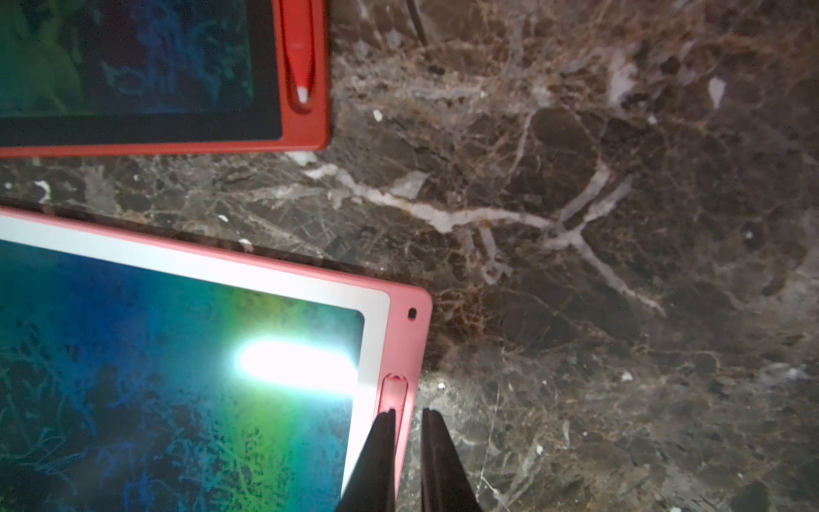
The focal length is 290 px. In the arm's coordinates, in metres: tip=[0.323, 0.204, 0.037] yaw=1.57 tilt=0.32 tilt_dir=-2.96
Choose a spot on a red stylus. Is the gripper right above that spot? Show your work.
Red stylus: pixel (294, 27)
Spot straight below the gripper: (410, 391)
Gap right in the picture ~ -0.039 m
Gap up in the picture ~ 0.119 m
Picture right, in the arm's axes = (cos(yaw), sin(yaw)) = (cos(1.57), sin(1.57)) = (0.001, 1.000)
Picture up, in the arm's axes = (-sin(yaw), cos(yaw)) = (-1.000, 0.001)
Move = gap right * picture right + gap up * picture up = -0.039 * (0.001, 1.000) + 0.119 * (-1.000, 0.001) = (-0.119, -0.039) m
Goal = tip + move = (0.323, 0.204) + (-0.119, -0.039) = (0.204, 0.165) m
Distance to move = sqrt((-0.119)**2 + (-0.039)**2) = 0.125 m
Lined up (within 0.02 m)? 0.125 >= 0.02, so no
